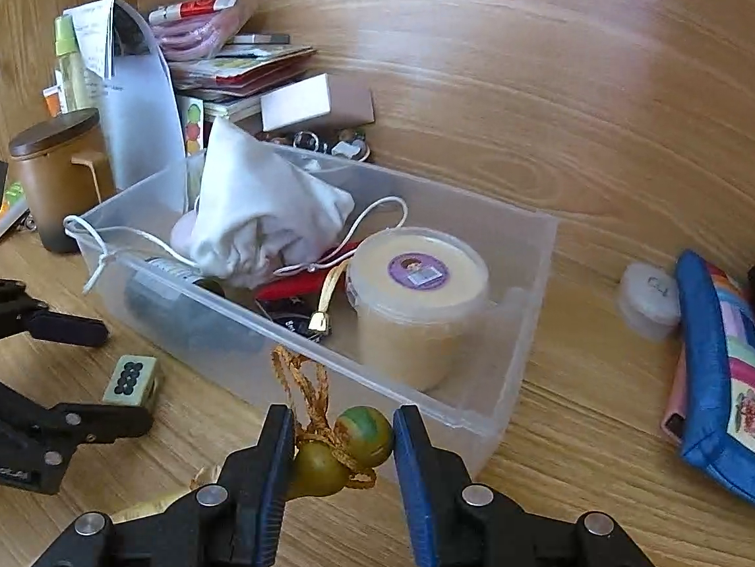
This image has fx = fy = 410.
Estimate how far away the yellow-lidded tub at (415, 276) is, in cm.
18.9
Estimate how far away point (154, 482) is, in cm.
17.5
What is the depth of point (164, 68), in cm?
26.3
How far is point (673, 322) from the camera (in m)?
0.235
